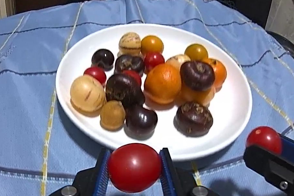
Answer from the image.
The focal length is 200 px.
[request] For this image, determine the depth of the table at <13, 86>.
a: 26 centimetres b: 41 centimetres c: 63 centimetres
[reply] a
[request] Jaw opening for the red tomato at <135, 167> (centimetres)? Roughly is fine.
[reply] 3 centimetres.
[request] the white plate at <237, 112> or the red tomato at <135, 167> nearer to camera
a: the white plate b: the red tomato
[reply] b
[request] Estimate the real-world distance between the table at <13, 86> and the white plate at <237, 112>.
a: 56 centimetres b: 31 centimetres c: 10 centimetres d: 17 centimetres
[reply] b
